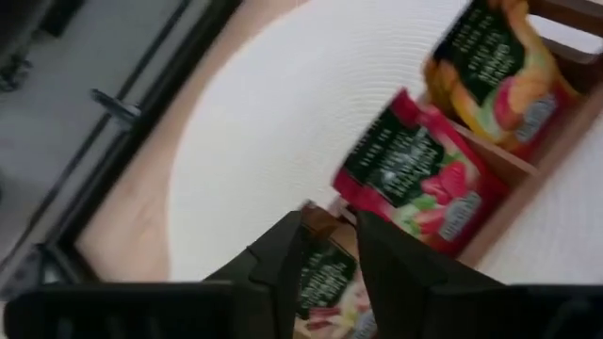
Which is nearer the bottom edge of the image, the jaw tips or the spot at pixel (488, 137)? The jaw tips
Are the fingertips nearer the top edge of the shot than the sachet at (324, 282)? Yes
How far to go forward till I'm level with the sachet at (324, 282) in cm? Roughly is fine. About 3 cm
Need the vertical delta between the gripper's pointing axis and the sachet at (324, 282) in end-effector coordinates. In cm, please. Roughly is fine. Down 5 cm
